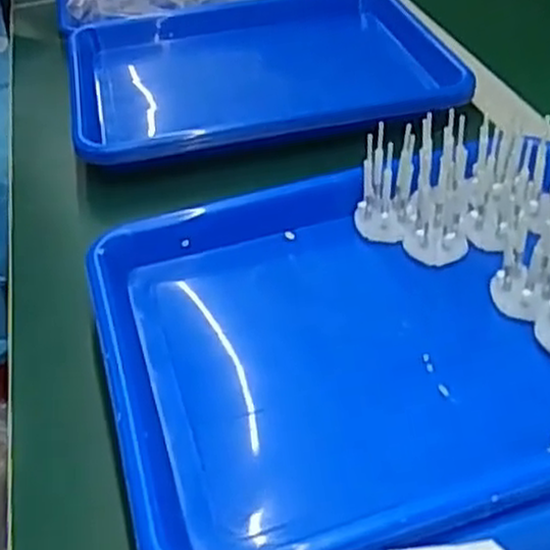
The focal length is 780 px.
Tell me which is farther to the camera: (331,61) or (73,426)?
(331,61)

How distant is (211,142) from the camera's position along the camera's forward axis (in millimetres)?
606

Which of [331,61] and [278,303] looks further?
[331,61]

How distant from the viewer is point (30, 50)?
2.806 ft

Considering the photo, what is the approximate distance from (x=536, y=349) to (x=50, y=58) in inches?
25.12

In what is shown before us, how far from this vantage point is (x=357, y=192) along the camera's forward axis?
534mm

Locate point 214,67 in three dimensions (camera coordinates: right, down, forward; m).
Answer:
(-0.061, -0.208, 0.762)

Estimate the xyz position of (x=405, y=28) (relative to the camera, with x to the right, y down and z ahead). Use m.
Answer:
(0.125, -0.237, 0.726)

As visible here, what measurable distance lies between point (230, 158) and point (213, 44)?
0.210 meters

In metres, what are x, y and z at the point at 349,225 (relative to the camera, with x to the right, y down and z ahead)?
(0.050, -0.035, 0.531)

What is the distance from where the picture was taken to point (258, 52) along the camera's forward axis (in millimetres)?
767

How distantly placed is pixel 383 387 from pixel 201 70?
0.441 metres

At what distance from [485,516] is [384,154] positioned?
0.230m

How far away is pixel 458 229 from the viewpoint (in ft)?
1.631

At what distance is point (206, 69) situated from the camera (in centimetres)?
76.0

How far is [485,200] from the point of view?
20.00 inches

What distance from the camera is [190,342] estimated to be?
0.482 meters

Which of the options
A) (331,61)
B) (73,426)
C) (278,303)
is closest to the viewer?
(73,426)

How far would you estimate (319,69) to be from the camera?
0.738m

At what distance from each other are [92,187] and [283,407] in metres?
0.283

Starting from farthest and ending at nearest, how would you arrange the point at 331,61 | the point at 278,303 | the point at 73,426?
1. the point at 331,61
2. the point at 278,303
3. the point at 73,426

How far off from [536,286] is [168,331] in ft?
0.710
